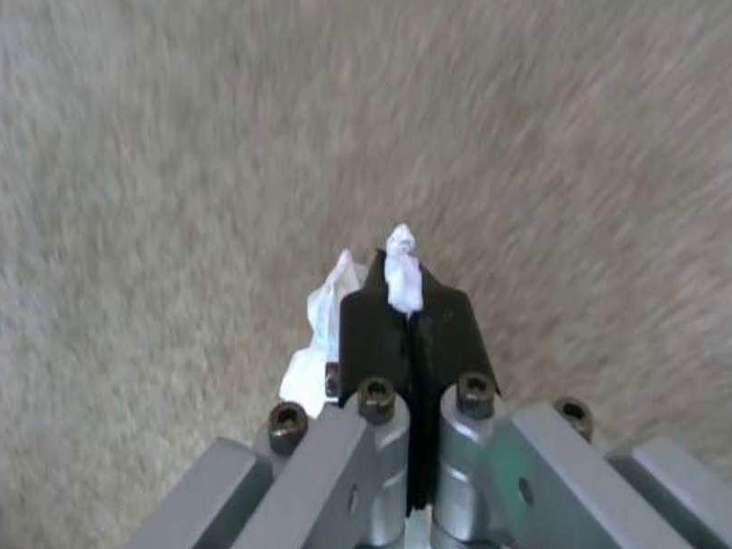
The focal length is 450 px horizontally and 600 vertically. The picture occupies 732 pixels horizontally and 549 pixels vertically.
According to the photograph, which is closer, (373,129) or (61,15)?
(373,129)

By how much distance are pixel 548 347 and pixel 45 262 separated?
22.0 cm

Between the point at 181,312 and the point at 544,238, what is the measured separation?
0.14m

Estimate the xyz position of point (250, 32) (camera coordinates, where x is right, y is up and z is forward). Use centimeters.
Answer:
(-4.1, 6.4, 15.5)

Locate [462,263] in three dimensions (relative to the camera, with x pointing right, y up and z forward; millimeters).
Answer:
(29, 3, 135)

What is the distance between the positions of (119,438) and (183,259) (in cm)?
7.3

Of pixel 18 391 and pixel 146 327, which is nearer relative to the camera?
pixel 146 327

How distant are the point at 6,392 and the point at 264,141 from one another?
0.18m

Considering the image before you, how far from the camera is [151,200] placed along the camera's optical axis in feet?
0.59

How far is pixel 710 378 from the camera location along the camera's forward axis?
0.11 metres

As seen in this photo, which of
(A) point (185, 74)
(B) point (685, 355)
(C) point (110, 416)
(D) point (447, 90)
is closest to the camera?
(B) point (685, 355)

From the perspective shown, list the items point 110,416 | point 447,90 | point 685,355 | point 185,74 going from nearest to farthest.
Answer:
point 685,355
point 447,90
point 185,74
point 110,416

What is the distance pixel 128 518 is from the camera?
0.641ft

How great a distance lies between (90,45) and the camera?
0.606 feet

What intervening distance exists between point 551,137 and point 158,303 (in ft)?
0.50

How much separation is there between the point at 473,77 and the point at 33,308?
0.22m

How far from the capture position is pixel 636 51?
0.370 feet

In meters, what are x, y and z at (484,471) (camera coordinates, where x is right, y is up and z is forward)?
(0.024, -0.030, 0.090)

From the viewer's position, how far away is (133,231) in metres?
0.18

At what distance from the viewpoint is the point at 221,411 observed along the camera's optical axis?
173 mm

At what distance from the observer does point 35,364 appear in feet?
0.70

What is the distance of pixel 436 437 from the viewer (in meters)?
0.10

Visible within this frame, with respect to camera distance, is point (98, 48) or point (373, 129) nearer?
point (373, 129)
